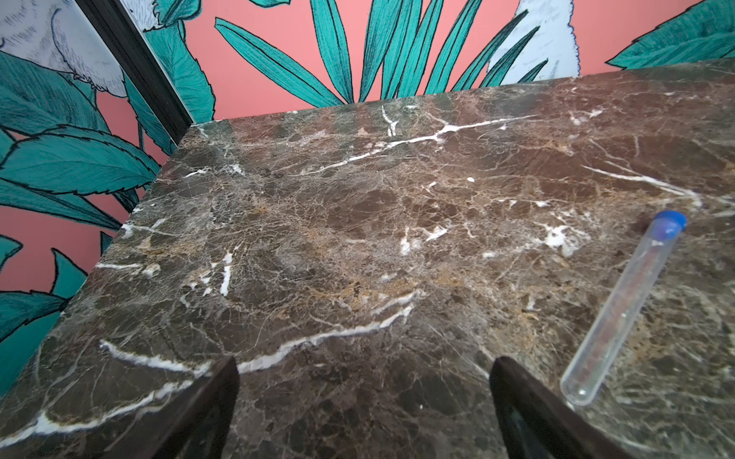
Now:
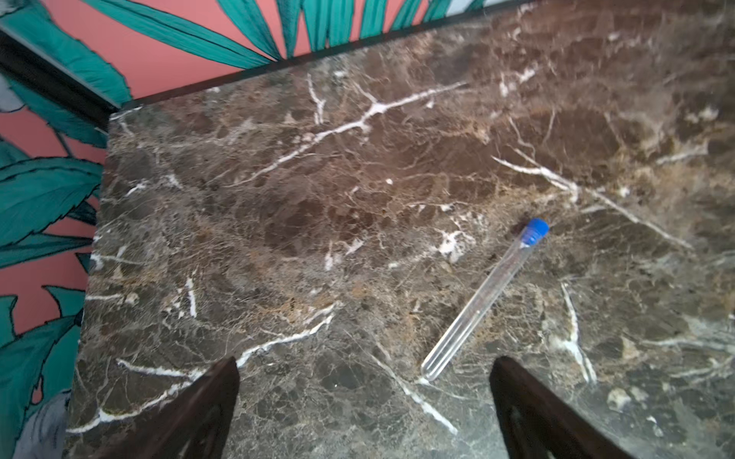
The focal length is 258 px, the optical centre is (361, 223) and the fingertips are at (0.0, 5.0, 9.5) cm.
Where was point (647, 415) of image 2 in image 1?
out of view
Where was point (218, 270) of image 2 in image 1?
[267, 247]
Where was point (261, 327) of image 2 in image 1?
[311, 313]
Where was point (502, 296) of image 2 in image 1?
[651, 298]
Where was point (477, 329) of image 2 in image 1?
[631, 339]
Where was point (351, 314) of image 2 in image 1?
[439, 307]
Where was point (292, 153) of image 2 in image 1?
[364, 155]
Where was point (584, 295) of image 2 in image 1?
out of view
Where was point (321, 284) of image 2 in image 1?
[396, 269]
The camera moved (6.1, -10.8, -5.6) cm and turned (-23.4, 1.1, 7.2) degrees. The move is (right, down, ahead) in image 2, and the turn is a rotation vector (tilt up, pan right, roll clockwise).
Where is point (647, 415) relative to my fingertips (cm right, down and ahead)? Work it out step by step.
Match in image 1: out of view, so can't triangulate
Depth ~ 18.9 cm
Right of the camera ~ 21.1 cm
Down from the camera ~ 13.3 cm
Offset = (right, down, depth) - fingertips = (21.1, 13.3, 18.9) - (0.0, 5.0, 9.5) = (21.1, 8.3, 9.4) cm
Between the fingers? no
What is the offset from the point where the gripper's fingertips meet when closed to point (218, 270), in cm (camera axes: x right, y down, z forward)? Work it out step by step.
Match in image 1: (267, 247)
Lens distortion: small
Without the rotation = (267, 247) rotated by (23.4, -1.1, -7.2) degrees = (255, 152)
Disparity in y = 152 - 270 = -118 px
Pixels from centre = 152 - 223 = -71 px
Depth = (focal length * move down - pixels from centre * move ahead) / disparity = (258 * (-10.8) - (-71) * (-5.6)) / (-118) = (-2786.4 - 397.6) / (-118) = -3184 / (-118) = 27.0 cm
Right of the camera ~ -14.9 cm
Down from the camera ~ 4.7 cm
Offset = (right, down, depth) - fingertips = (-14.9, 4.7, 27.0) - (0.0, 5.0, 9.5) = (-14.9, -0.3, 17.5) cm
Between the fingers? no
